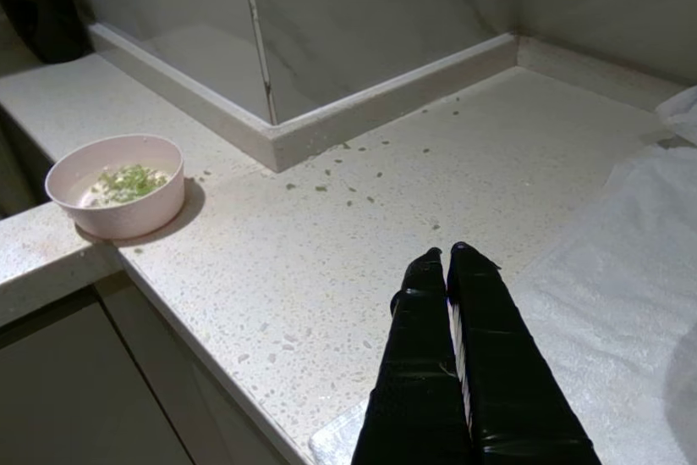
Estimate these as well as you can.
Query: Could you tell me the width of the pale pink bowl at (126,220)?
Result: 11.5 centimeters.
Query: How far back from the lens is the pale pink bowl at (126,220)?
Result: 48.1 centimeters.
